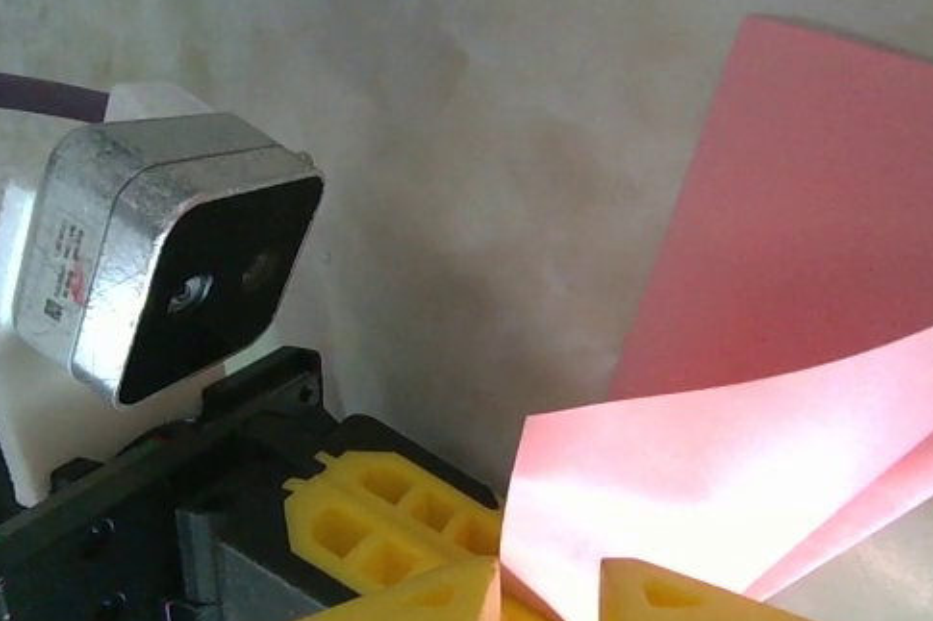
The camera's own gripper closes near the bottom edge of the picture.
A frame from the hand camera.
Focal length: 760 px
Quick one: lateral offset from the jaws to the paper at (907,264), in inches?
Approximately 2.2 in to the right.
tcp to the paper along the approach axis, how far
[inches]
1.6 in in the pointing direction.
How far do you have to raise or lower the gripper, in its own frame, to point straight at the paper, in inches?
Target offset 1.1 in up.
